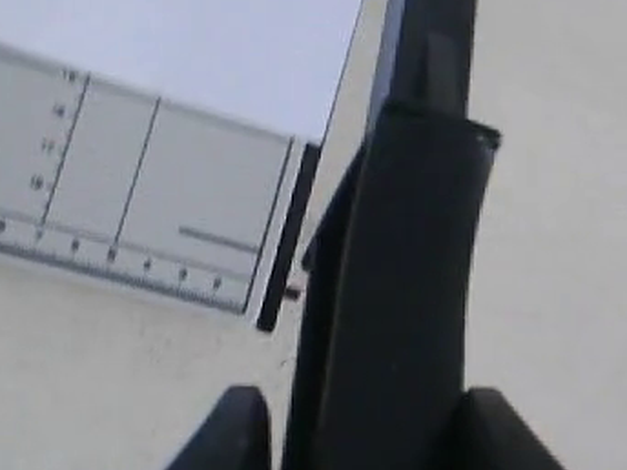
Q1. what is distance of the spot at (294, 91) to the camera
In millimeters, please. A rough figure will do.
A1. 261 mm

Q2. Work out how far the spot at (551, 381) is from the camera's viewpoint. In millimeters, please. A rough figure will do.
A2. 307 mm

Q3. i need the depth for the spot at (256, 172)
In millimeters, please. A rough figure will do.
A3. 259 mm

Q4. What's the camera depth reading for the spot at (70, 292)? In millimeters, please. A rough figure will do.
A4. 288 mm

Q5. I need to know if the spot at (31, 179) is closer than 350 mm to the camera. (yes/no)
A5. yes

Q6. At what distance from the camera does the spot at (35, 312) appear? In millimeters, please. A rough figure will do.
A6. 287 mm

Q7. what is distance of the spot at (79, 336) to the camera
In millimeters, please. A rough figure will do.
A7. 288 mm

